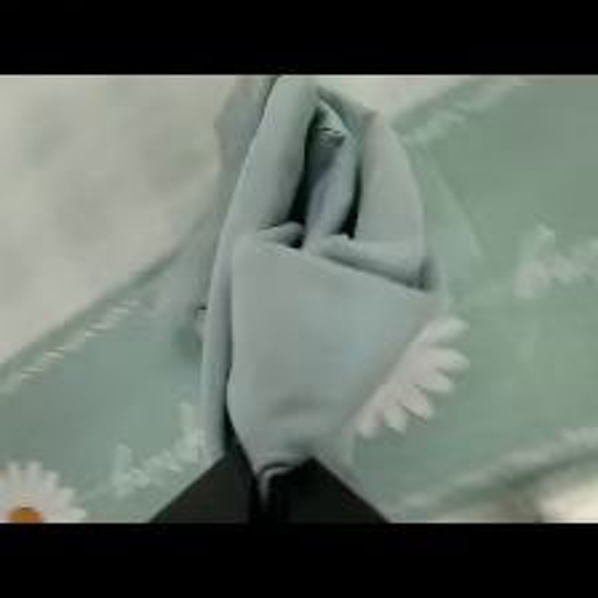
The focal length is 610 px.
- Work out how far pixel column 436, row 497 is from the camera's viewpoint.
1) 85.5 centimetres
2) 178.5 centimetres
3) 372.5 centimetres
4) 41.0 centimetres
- 4
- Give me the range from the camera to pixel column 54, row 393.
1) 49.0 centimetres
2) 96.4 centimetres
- 1
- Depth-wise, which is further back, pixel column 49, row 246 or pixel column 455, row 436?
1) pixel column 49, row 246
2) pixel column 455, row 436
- 1
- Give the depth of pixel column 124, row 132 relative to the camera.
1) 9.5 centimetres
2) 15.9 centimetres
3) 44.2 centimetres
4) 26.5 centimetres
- 3
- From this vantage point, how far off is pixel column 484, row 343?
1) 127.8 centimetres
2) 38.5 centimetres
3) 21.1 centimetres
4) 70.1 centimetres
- 2
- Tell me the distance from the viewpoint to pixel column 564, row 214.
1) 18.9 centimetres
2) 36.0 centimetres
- 2
